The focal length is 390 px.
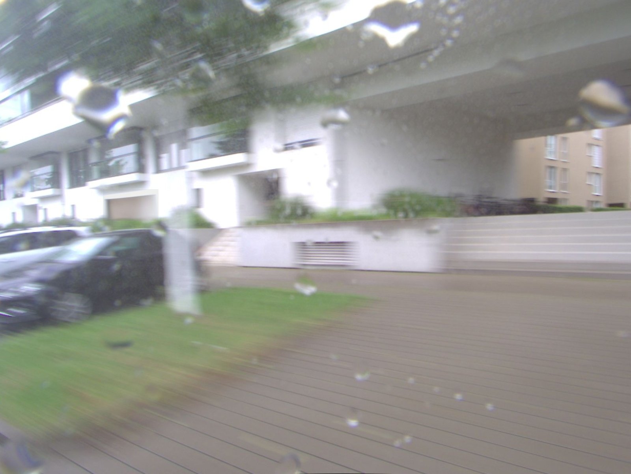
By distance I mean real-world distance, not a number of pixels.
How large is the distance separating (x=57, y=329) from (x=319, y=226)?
6.81 metres

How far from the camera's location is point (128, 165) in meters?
21.2

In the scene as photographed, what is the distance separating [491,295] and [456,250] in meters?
3.40

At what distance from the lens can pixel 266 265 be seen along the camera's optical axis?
41.6 feet

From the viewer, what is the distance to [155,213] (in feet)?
67.3

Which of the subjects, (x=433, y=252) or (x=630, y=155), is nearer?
(x=433, y=252)

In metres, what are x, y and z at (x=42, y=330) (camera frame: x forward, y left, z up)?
(5.81, 3.91, -1.29)

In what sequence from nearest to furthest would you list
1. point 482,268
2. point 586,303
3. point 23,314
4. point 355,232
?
point 586,303 → point 23,314 → point 482,268 → point 355,232

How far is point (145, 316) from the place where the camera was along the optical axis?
6.39 meters

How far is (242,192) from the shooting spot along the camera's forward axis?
1740cm

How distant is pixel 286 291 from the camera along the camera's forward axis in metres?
7.65

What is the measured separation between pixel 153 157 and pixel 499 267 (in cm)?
1788

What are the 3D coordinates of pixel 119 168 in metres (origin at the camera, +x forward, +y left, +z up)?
(22.17, 10.74, 3.62)

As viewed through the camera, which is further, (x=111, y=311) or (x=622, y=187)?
(x=622, y=187)

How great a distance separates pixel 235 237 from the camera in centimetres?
1579

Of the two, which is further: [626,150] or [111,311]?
[626,150]

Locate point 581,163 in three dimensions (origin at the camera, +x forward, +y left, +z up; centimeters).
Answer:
(3812, -2729, 725)

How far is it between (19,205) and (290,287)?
102 feet

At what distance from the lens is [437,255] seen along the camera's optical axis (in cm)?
955

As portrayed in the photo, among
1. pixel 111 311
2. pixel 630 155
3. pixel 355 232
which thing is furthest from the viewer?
pixel 630 155

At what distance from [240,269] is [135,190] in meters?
11.5

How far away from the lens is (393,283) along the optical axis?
8517mm

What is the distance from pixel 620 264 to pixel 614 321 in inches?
149
